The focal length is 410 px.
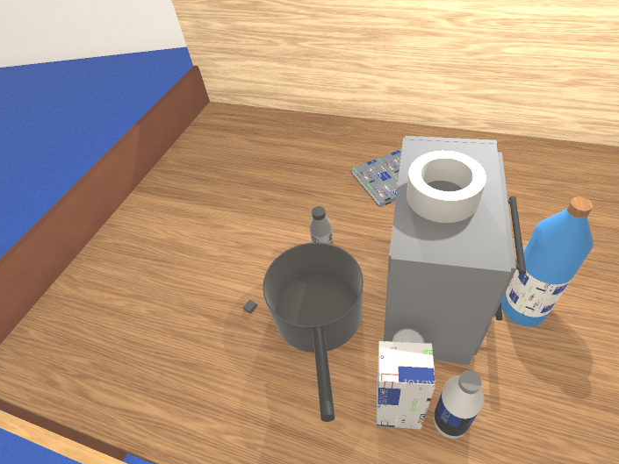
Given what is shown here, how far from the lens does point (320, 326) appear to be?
0.752 meters

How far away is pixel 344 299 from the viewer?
2.984 feet

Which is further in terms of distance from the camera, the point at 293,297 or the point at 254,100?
the point at 254,100

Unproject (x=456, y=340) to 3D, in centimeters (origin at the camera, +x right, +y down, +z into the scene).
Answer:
(26.1, 19.4, 72.8)

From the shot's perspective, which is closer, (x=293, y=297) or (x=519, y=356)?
(x=519, y=356)

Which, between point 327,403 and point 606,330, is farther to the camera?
point 606,330

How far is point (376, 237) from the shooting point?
1.020m

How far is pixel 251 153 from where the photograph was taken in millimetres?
1291

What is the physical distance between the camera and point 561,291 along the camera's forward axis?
2.409ft

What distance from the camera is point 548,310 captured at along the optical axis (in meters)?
0.781

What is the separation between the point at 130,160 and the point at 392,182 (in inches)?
29.81

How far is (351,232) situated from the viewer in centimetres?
103.7

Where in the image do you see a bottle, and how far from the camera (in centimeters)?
[320,226], 90.8 centimeters

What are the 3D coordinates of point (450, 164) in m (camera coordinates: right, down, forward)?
(0.226, -0.108, 0.652)

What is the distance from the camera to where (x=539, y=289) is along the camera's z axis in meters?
0.731

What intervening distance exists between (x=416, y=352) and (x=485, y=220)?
222mm

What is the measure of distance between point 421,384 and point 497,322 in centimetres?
35.7

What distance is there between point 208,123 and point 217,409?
0.976 meters
